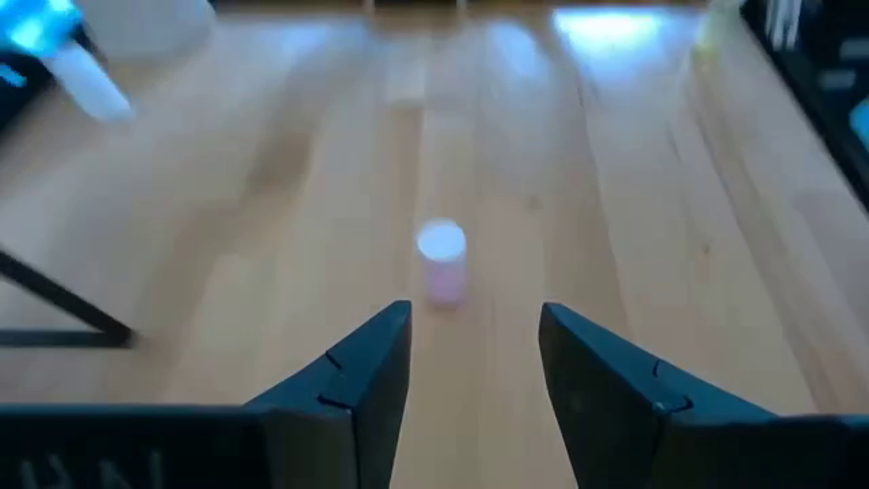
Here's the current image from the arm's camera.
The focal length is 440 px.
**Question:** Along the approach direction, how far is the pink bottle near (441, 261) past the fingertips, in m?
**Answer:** 0.127 m along the approach axis.

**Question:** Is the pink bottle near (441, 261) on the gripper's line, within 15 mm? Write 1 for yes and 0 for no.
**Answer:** 0

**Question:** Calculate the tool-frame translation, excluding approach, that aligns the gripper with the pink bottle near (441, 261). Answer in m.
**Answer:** Move 0.009 m left and 0.033 m down.

